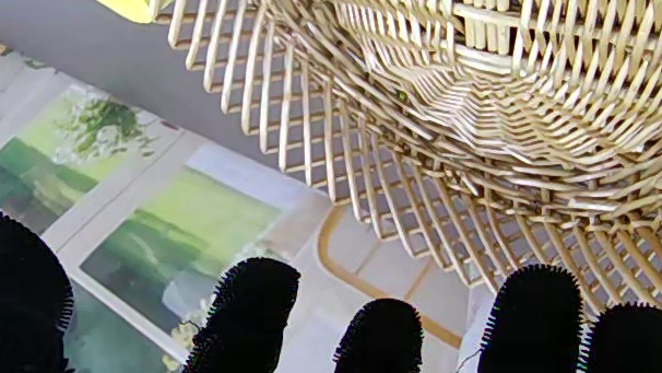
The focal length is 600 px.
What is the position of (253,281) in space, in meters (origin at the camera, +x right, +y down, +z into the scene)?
(-0.016, 0.019, 0.118)

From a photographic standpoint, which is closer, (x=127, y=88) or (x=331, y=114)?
(x=331, y=114)

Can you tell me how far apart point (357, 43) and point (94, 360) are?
1.485ft

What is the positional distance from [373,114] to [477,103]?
0.201ft

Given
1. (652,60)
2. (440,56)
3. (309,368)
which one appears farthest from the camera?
(309,368)

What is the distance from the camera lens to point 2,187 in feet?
2.36

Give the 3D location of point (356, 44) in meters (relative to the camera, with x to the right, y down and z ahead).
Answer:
(0.011, -0.066, 0.281)

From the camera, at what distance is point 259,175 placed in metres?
0.64

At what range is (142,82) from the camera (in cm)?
63.9

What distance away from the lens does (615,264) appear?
0.25 metres

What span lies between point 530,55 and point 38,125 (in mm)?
716

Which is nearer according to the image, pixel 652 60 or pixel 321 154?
pixel 652 60

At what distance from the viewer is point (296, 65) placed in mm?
292

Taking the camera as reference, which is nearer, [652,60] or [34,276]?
[34,276]

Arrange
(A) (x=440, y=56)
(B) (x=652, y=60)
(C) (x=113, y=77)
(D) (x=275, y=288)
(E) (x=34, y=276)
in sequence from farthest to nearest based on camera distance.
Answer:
(C) (x=113, y=77)
(A) (x=440, y=56)
(B) (x=652, y=60)
(D) (x=275, y=288)
(E) (x=34, y=276)

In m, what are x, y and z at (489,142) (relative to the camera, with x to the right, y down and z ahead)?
(0.073, -0.020, 0.286)

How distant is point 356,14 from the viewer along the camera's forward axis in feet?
0.85

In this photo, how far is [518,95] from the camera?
0.25m

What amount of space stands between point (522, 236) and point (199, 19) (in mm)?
178

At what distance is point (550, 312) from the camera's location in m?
0.11

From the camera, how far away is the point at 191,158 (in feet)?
2.23

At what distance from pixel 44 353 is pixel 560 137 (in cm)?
23.1

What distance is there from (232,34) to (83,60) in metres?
0.51
